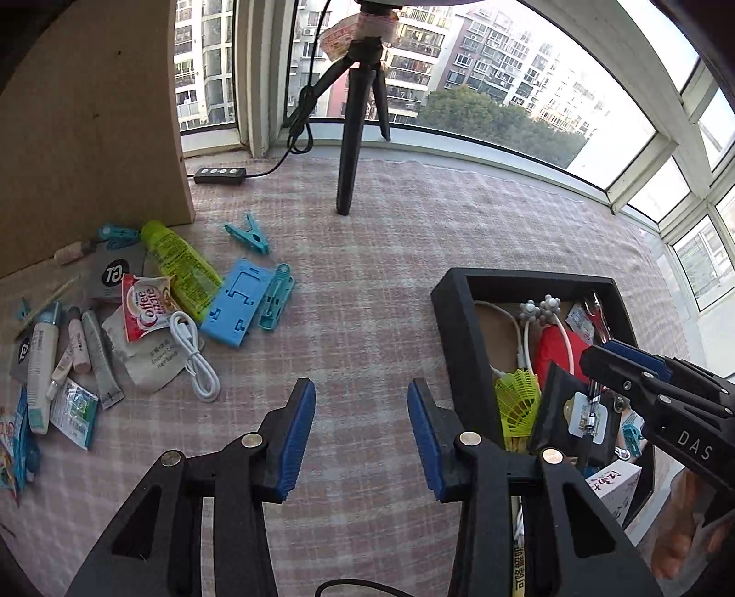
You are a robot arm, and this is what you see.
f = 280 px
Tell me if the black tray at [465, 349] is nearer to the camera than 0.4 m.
yes
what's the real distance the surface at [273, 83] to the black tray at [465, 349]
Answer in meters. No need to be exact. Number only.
0.35
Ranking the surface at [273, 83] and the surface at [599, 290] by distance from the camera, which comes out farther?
surface at [599, 290]
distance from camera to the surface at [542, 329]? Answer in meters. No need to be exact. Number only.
0.27
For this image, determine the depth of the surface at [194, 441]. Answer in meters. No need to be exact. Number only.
0.18
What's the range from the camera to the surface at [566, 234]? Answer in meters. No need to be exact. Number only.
0.39
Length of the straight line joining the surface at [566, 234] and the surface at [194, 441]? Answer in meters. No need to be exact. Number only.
0.59
